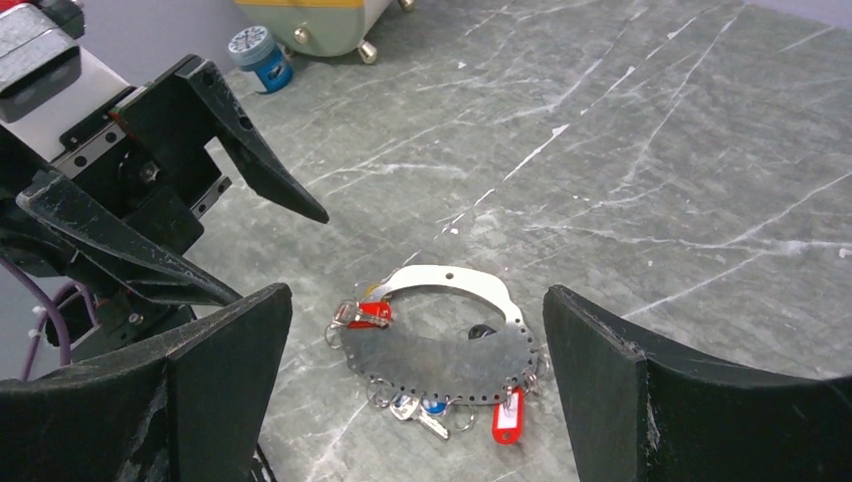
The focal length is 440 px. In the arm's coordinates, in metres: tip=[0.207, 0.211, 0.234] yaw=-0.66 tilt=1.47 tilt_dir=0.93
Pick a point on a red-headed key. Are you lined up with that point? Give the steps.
Red-headed key: at (506, 427)
Where the gripper would land if lowered vertically: (496, 421)
Gap right in the image ≈ 0.007 m
Gap up in the image ≈ -0.004 m
Image right, in the arm's axes = (cos(yaw), sin(yaw)) = (cos(-0.66), sin(-0.66)) = (0.790, -0.613)
Image up, in the arm's axes = (-sin(yaw), cos(yaw)) = (0.613, 0.790)
Move = gap right × image right + gap up × image up = 0.007 × (0.790, -0.613) + (-0.004) × (0.613, 0.790) = (0.003, -0.007) m
Target = tip + move = (0.207, 0.211) + (0.003, -0.007) = (0.210, 0.204) m
Length of the move = √(0.003² + (-0.007)²) = 0.008 m
Lined up (within 0.02 m)? 0.008 < 0.02, so yes
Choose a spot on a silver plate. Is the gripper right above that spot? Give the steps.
Silver plate: at (436, 369)
Where the gripper would land if lowered vertically: (496, 421)
Gap right in the image ≈ -0.048 m
Gap up in the image ≈ 0.047 m
Image right, in the arm's axes = (cos(yaw), sin(yaw)) = (cos(-0.66), sin(-0.66)) = (0.790, -0.613)
Image up, in the arm's axes = (-sin(yaw), cos(yaw)) = (0.613, 0.790)
Move = gap right × image right + gap up × image up = -0.048 × (0.790, -0.613) + 0.047 × (0.613, 0.790) = (-0.009, 0.067) m
Target = tip + move = (0.207, 0.211) + (-0.009, 0.067) = (0.198, 0.278) m
Length of the move = √((-0.009)² + 0.067²) = 0.068 m
Lined up (within 0.02 m)? 0.068 ≥ 0.02, so no
